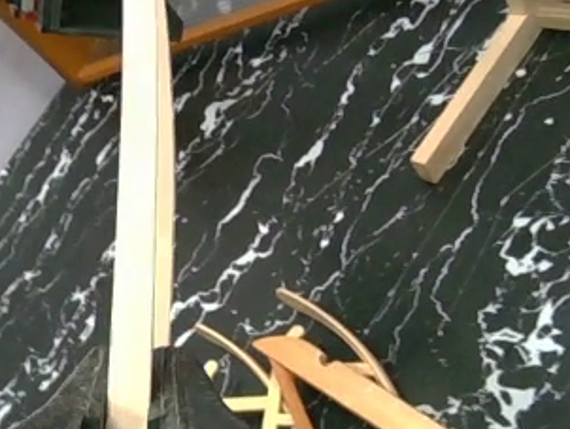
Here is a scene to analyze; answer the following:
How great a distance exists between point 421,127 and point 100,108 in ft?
1.20

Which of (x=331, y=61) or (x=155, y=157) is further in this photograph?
(x=331, y=61)

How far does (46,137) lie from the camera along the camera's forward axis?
0.80 m

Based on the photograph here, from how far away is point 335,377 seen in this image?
0.43 meters

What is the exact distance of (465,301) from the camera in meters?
0.46

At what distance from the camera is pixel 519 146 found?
505 millimetres

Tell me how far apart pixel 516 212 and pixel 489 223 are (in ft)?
0.05

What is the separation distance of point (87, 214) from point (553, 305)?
0.42 meters

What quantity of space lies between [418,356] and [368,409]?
0.06 metres

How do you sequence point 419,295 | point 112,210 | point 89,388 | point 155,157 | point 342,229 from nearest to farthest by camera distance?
point 89,388
point 155,157
point 419,295
point 342,229
point 112,210

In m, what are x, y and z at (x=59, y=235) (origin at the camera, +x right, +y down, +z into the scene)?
(-0.217, 0.019, 0.694)

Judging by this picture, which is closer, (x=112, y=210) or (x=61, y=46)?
(x=112, y=210)

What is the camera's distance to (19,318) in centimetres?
65.9

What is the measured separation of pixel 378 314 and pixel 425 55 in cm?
21.3

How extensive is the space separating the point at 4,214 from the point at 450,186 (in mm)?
474

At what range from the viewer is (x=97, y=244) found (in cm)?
65.9

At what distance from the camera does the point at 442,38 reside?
0.59 meters

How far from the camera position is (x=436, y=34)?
0.59 m

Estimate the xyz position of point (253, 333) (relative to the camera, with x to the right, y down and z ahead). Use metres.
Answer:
(-0.023, 0.084, 0.523)

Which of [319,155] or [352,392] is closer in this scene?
[352,392]

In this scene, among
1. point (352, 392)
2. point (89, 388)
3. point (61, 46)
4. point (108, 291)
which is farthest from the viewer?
point (61, 46)

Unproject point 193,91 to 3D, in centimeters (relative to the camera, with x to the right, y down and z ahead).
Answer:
(-8.8, -11.5, 70.6)

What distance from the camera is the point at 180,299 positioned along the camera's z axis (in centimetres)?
57.3
